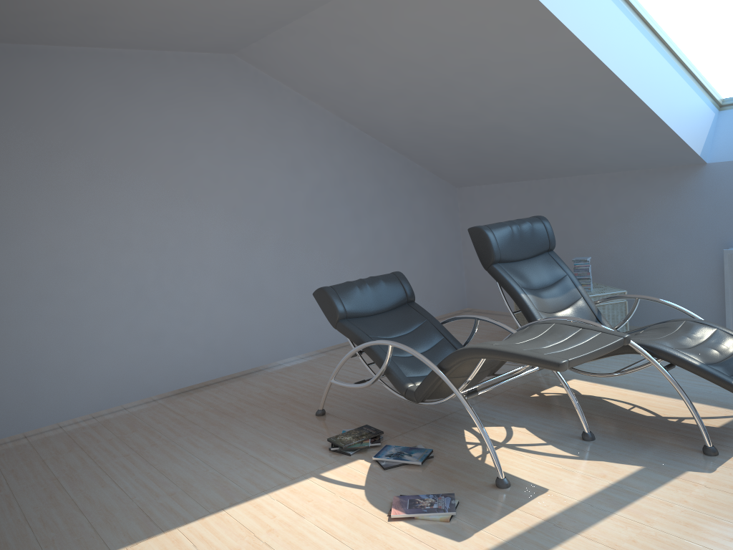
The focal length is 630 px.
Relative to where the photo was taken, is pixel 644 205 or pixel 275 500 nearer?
pixel 275 500

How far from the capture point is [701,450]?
343cm

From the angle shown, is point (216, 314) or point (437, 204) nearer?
point (216, 314)

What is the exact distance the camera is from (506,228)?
15.0 feet

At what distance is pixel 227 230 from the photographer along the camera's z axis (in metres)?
5.81

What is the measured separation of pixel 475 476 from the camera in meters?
3.42

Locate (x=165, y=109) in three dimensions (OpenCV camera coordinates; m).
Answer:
(-1.71, -1.42, 5.42)

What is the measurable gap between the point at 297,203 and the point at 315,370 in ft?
5.39

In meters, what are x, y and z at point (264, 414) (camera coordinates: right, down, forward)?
(-0.77, 1.05, 4.79)

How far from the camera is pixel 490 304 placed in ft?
24.4

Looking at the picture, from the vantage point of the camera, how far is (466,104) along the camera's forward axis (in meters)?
5.47

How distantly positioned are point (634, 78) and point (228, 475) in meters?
3.86

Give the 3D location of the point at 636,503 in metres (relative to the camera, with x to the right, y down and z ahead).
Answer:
(1.26, 1.07, 2.97)

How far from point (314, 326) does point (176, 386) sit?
1.50 meters

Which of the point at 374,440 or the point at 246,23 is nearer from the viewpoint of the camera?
the point at 374,440

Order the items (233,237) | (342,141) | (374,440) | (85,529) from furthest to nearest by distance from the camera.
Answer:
(342,141)
(233,237)
(374,440)
(85,529)

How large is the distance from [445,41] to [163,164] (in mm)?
2559

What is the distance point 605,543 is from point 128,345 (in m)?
4.02

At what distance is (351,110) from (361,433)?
343 cm

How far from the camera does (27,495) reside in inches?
150

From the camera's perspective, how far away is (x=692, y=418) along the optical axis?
12.7 ft

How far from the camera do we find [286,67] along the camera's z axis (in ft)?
18.8

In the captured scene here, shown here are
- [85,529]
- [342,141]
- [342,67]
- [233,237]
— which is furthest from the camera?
[342,141]
